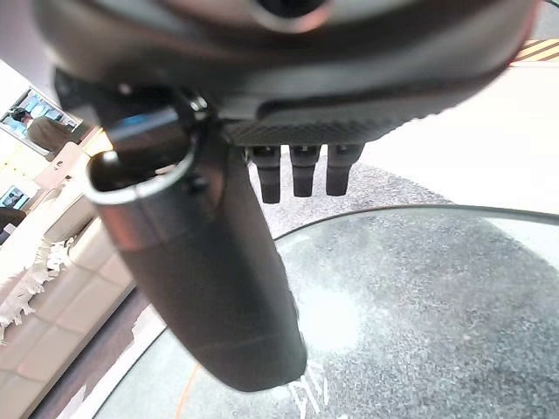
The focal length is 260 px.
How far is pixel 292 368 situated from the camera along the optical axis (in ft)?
0.25

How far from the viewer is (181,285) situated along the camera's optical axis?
5.4 cm

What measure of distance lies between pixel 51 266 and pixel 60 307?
17.5cm

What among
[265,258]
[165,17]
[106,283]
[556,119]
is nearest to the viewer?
[165,17]

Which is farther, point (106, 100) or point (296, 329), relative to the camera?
point (296, 329)

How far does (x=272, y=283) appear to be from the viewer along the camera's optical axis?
0.07 meters

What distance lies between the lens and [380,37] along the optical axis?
1.62 inches

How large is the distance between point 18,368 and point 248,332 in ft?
4.98

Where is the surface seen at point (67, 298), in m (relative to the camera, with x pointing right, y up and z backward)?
(-0.878, -0.332, -1.106)

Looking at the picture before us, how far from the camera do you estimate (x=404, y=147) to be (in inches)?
26.83

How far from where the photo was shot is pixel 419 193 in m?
0.55

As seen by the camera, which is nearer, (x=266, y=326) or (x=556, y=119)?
(x=266, y=326)

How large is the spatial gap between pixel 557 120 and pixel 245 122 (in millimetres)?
647

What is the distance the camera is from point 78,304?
1.14m

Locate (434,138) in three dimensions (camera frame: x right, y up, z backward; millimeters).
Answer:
(369, 192, -629)

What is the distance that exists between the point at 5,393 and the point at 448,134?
1.75 meters

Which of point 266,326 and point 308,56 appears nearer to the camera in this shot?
point 308,56

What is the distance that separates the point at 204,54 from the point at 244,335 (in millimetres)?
59

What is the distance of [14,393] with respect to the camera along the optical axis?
1035 millimetres

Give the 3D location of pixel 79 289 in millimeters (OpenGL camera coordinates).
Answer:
(-845, -297, -1127)

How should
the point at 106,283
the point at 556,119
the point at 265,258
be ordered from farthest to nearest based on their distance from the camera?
the point at 106,283, the point at 556,119, the point at 265,258

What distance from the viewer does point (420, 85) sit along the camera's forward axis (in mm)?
47
